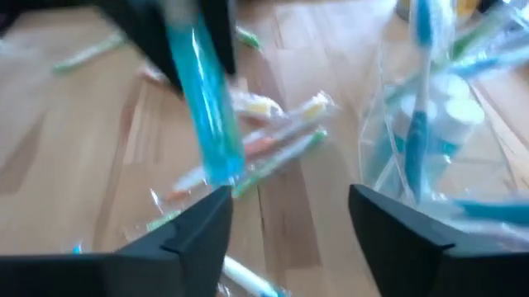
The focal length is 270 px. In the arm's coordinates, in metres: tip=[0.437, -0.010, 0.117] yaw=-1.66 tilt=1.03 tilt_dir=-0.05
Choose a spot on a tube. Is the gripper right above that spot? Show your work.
Tube: at (205, 108)
Spot straight below the gripper: (293, 271)
Gap right in the picture ~ -0.038 m
Gap up in the picture ~ 0.034 m
Picture right, in the arm's axes = (cos(yaw), sin(yaw)) = (cos(-1.66), sin(-1.66)) = (-0.089, -0.996)
Picture up, in the arm's axes = (-sin(yaw), cos(yaw)) = (0.996, -0.089)
Move = gap right * picture right + gap up * picture up = -0.038 * (-0.089, -0.996) + 0.034 * (0.996, -0.089) = (0.037, 0.035) m
New position = tip + move = (0.437, -0.010) + (0.037, 0.035) = (0.474, 0.025) m
Distance to move = sqrt(0.037**2 + 0.035**2) = 0.051 m
Lined up (within 0.02 m)? 0.051 >= 0.02, so no
